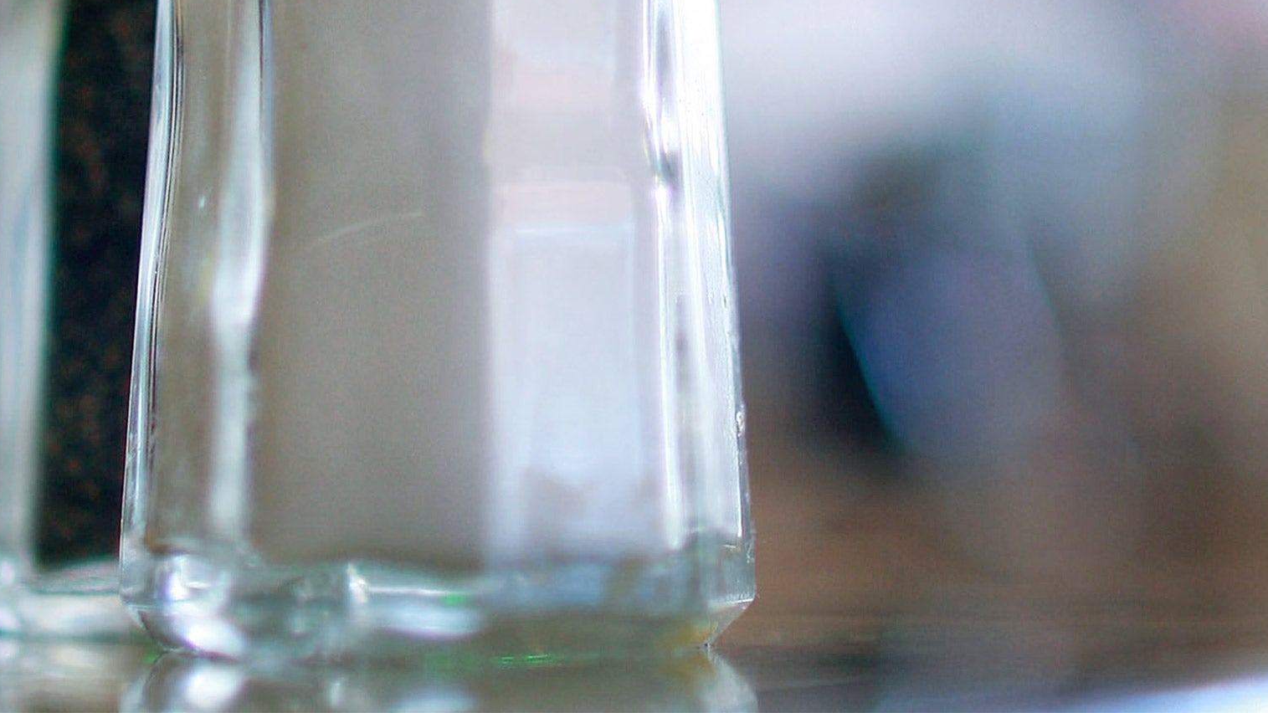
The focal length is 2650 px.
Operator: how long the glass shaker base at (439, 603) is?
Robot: roughly 1.7 in
